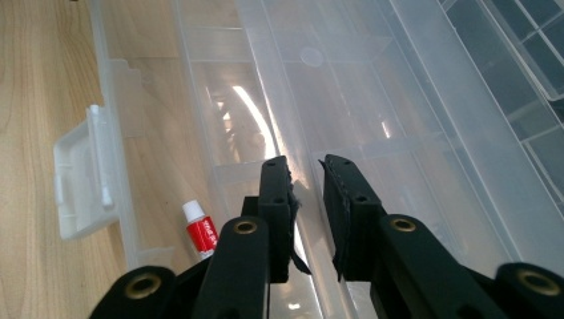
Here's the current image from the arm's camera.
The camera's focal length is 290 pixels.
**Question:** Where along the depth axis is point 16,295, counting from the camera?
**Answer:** It's about 19.4 centimetres away.

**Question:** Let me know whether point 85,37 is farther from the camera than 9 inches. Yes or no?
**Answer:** yes

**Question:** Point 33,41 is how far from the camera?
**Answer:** That's 27.1 centimetres.

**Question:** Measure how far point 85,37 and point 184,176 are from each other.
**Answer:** Close to 17.8 centimetres.

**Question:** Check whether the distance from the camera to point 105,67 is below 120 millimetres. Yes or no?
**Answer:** no

